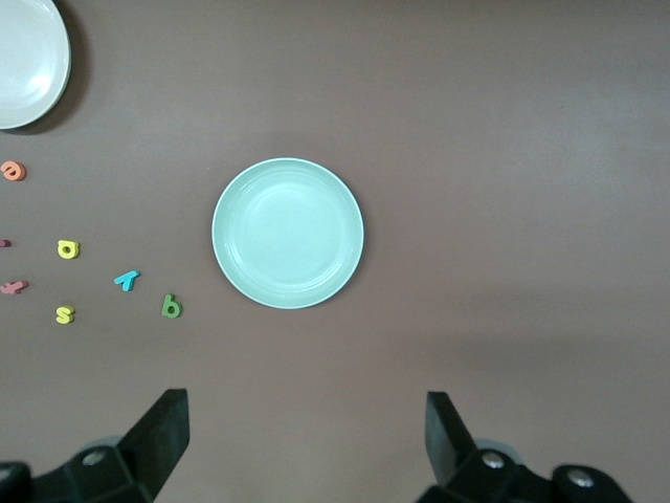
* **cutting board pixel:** Not in this picture.
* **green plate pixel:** (288, 234)
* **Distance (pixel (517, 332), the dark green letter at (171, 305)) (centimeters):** 49
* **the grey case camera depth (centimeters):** Not in frame.
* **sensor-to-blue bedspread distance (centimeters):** No blue bedspread visible.
